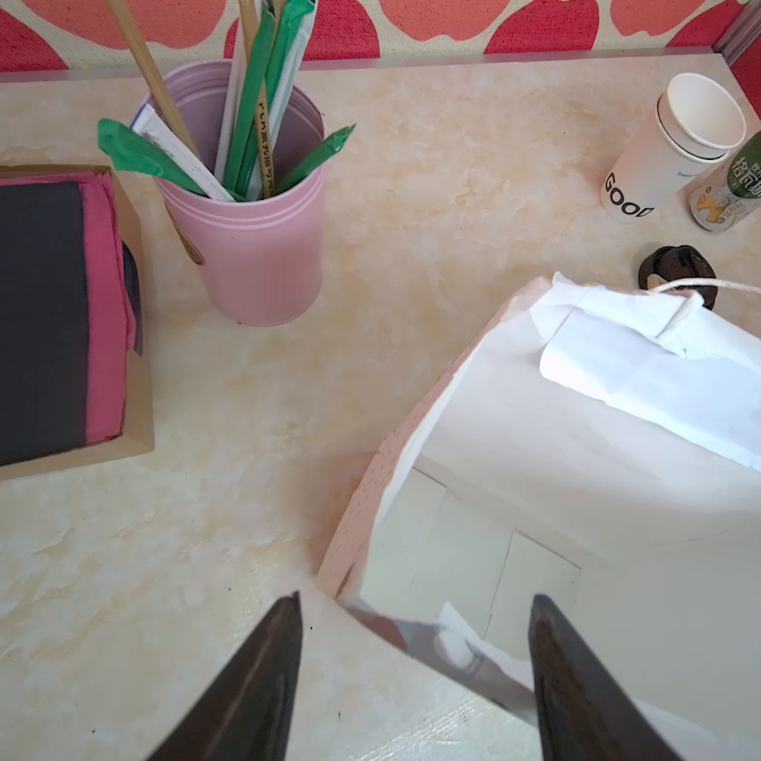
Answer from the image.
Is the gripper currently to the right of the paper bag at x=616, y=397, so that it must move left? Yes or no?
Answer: No.
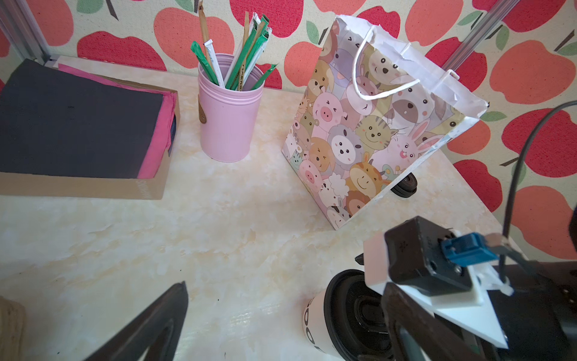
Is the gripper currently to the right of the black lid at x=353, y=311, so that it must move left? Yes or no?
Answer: No.
